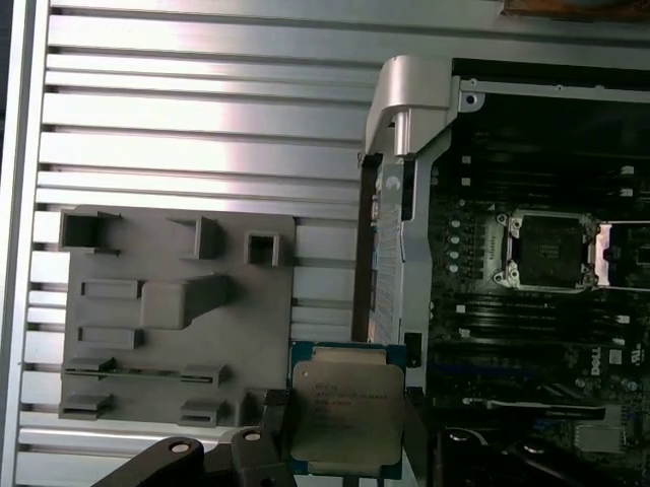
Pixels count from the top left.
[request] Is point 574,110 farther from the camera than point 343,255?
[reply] No
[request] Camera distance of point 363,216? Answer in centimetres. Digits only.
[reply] 37.9
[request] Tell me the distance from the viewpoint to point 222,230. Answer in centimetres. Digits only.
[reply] 39.3
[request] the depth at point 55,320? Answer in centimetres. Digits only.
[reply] 39.8
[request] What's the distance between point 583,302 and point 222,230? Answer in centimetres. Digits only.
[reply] 34.8
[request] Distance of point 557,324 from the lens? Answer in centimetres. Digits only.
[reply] 37.3
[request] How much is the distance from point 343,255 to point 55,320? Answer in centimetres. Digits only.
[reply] 29.5
